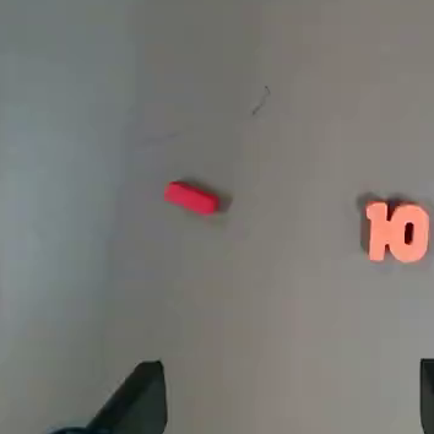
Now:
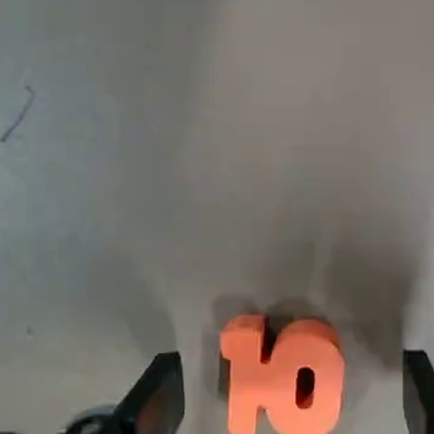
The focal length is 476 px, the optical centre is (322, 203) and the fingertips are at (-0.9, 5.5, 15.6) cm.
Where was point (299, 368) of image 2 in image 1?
[406, 223]
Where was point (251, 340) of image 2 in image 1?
[382, 209]
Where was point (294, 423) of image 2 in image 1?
[403, 252]
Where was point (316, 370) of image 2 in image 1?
[415, 223]
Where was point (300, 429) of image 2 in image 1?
[407, 255]
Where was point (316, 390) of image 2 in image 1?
[415, 233]
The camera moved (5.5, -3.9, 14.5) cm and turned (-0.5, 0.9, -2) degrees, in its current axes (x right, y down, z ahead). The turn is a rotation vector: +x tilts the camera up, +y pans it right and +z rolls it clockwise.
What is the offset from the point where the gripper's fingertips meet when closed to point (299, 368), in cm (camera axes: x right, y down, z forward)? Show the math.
In image 1: (406, 223)
Lens distortion: small
With the camera's turn undone = (406, 223) rotated by (0.5, -0.9, 2) degrees = (398, 222)
Disparity in y = 222 − 368 = -146 px
Pixels from centre = 222 − 203 = 19 px
Depth = (focal length × move down − pixels from centre × move ahead) / disparity = (476 × (-3.9) − 19 × 14.5) / (-146) = (-1856.4 − 275.5) / (-146) = -2131.9 / (-146) = 14.6 cm
Right of the camera = (x − centre x) × depth / focal length = (299 − 322) × 14.6 / 476 = -0.7 cm
Down from the camera = (y − centre y) × depth / focal length = (368 − 203) × 14.6 / 476 = 5.1 cm
From the fingertips = (right, down, depth) − fingertips = (-0.7, 5.1, 14.6) − (-0.9, 5.5, 15.6) = (0.2, -0.4, -1.0) cm
Between the fingers? yes
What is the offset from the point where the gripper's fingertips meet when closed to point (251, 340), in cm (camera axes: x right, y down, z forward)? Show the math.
In image 1: (382, 209)
Lens distortion: small
With the camera's turn undone = (382, 209) rotated by (0.5, -0.9, 2) degrees = (374, 207)
Disparity in y = 207 − 340 = -133 px
Pixels from centre = 207 − 203 = 4 px
Depth = (focal length × move down − pixels from centre × move ahead) / disparity = (476 × (-3.9) − 4 × 14.5) / (-133) = (-1856.4 − 58) / (-133) = -1914.4 / (-133) = 14.4 cm
Right of the camera = (x − centre x) × depth / focal length = (251 − 322) × 14.4 / 476 = -2.1 cm
Down from the camera = (y − centre y) × depth / focal length = (340 − 203) × 14.4 / 476 = 4.1 cm
From the fingertips = (right, down, depth) − fingertips = (-2.1, 4.1, 14.4) − (-0.9, 5.5, 15.6) = (-1.2, -1.4, -1.2) cm
Between the fingers? maybe
